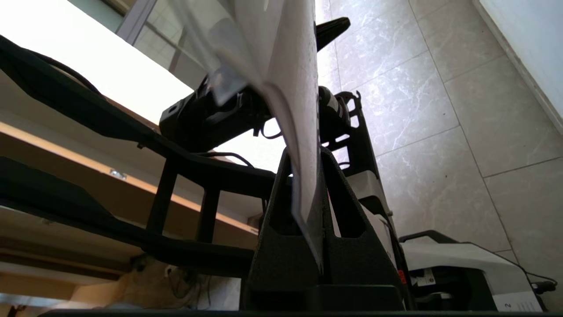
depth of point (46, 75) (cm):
18
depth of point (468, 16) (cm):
161
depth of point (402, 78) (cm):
173
